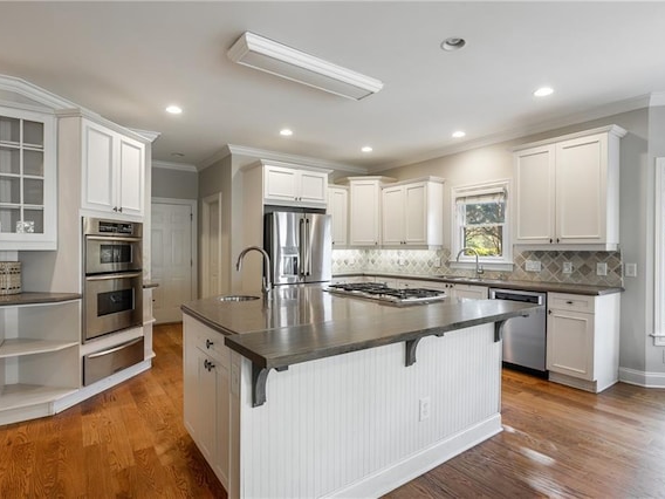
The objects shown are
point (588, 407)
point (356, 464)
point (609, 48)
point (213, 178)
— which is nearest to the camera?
point (356, 464)

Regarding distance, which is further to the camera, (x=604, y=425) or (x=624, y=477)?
(x=604, y=425)

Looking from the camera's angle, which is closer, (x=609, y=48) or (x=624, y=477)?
(x=624, y=477)

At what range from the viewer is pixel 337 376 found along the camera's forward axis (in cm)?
173

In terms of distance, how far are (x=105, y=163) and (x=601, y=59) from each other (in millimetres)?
3976

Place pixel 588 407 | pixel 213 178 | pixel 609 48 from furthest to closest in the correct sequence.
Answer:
1. pixel 213 178
2. pixel 588 407
3. pixel 609 48

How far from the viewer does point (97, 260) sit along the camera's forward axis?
3.09 meters

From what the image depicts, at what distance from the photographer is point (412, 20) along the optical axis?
2.18m

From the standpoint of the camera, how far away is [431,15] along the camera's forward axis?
213 cm

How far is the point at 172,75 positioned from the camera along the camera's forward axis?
9.29 feet

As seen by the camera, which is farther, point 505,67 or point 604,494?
point 505,67

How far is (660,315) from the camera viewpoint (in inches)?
134

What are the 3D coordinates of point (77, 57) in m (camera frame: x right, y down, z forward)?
(-1.79, -1.35, 2.53)

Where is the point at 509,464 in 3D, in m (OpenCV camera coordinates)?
(1.04, 1.26, 2.16)

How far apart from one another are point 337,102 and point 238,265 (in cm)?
199

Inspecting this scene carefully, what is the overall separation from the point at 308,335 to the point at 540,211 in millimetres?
3303

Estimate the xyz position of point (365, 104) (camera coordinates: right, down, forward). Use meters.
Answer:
(0.32, -1.38, 3.50)

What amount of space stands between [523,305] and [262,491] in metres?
1.78

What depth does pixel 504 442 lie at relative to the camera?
240cm

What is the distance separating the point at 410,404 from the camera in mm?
2021

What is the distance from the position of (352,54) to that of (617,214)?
2.92 metres

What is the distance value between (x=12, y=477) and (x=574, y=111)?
207 inches

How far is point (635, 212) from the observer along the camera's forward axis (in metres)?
3.47
